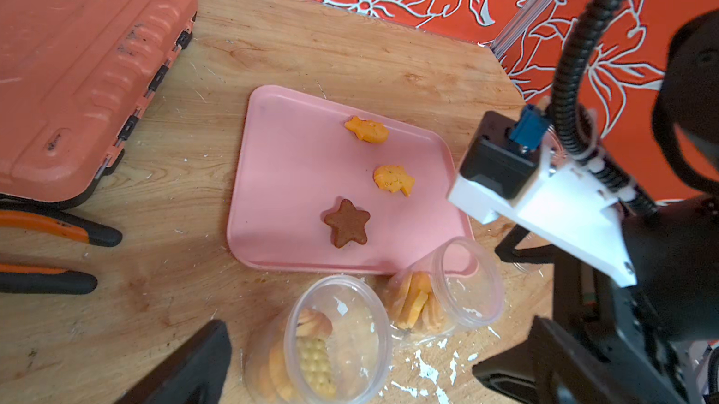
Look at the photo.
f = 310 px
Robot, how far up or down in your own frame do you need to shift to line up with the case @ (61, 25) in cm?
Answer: Up by 6.5 cm
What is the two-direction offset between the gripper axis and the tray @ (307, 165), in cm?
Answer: Left by 8.2 cm, down by 8.6 cm
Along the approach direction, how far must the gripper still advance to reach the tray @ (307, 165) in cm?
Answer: Around 26.9 cm
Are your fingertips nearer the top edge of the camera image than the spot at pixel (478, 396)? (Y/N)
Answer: Y
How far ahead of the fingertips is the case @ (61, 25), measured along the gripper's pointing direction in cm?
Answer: Around 21.9 cm
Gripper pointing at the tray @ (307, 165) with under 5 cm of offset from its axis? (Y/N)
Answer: N
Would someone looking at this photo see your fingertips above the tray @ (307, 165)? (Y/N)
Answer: N
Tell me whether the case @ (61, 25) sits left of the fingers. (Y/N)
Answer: Y
